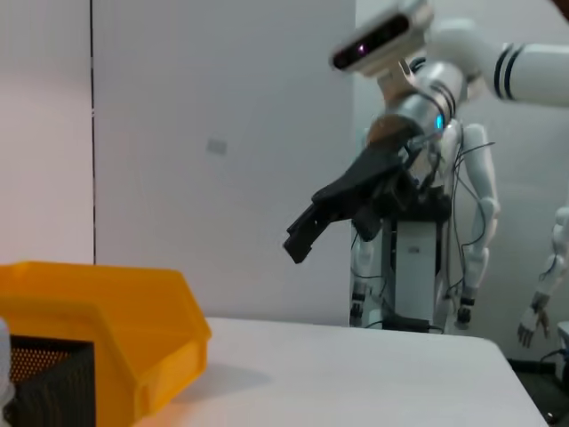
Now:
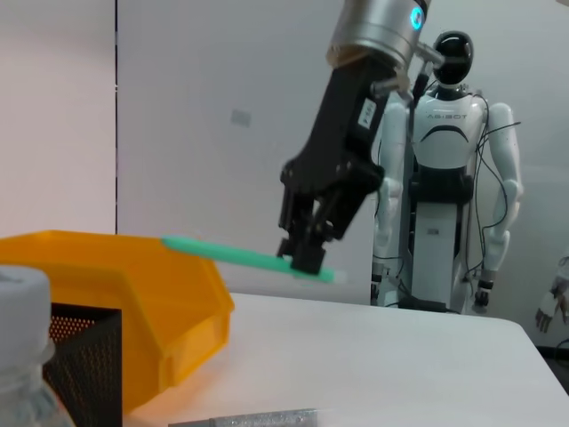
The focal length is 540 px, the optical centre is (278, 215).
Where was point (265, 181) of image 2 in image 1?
[243, 205]
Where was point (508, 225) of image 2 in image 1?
[486, 242]
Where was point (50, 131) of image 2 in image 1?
[26, 160]
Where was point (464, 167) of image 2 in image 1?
[442, 187]
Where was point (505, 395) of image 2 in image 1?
[480, 414]
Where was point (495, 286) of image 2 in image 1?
[476, 302]
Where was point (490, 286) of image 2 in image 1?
[472, 303]
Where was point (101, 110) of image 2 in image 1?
[78, 139]
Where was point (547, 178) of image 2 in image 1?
[523, 195]
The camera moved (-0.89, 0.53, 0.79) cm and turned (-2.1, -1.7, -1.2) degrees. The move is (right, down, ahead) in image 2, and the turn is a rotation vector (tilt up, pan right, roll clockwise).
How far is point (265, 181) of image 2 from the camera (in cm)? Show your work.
Same point in image 1: (243, 205)
Lens distortion: small
Corrected for the turn = (243, 205) rotated by (2.1, 1.7, 1.2) degrees = (259, 185)
Disparity in x = 259 - 265 = -6 px, too small to triangulate
Depth ≈ 79.7 cm
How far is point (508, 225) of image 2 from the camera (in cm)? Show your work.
Same point in image 1: (486, 242)
Lens distortion: small
Corrected for the turn = (486, 242) rotated by (2.1, 1.7, 1.2) degrees = (504, 227)
Disparity in x = 504 - 508 = -4 px, too small to triangulate
Depth ≈ 212.3 cm
